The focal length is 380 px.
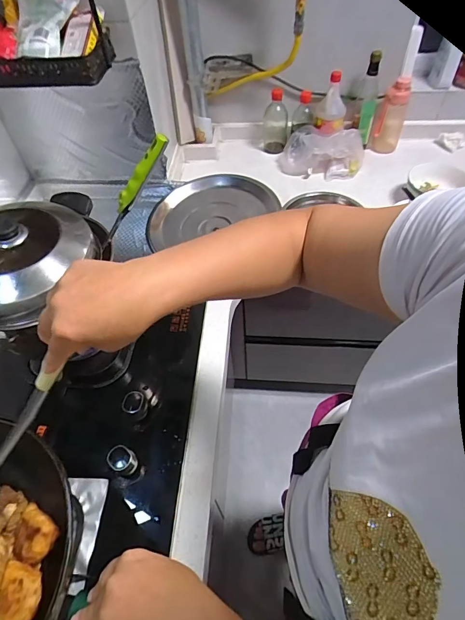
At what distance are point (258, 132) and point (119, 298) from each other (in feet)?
4.44

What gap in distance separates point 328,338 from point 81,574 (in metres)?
1.01

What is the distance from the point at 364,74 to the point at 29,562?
1516mm

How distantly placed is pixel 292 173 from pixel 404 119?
386mm

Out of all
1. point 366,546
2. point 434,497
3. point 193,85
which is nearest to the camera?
point 434,497

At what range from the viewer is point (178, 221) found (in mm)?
1140

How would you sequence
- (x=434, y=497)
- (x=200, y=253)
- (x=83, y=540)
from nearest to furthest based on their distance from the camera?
(x=434, y=497), (x=200, y=253), (x=83, y=540)

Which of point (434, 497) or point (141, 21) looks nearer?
point (434, 497)

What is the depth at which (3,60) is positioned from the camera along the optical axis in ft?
2.72

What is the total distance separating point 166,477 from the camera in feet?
2.20

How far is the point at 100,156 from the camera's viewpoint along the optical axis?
1.25 metres

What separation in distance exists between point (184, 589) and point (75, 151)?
4.226 ft

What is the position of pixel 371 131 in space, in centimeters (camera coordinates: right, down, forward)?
(46.6, -59.7, 126.0)

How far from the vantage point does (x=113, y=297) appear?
12.98 inches

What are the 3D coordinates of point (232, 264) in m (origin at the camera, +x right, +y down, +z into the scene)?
(0.000, -0.046, 0.384)

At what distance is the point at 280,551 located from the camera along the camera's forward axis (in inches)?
52.81

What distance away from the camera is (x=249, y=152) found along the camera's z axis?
1.44 m

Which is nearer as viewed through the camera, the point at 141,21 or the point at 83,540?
the point at 83,540

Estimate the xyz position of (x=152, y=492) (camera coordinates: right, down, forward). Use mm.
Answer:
(-140, 318, 656)

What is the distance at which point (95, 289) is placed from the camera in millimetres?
334

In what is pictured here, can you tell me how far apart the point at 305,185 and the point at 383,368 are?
1.11 meters

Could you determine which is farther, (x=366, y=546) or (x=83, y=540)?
(x=83, y=540)

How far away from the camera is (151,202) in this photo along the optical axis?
1.29 meters
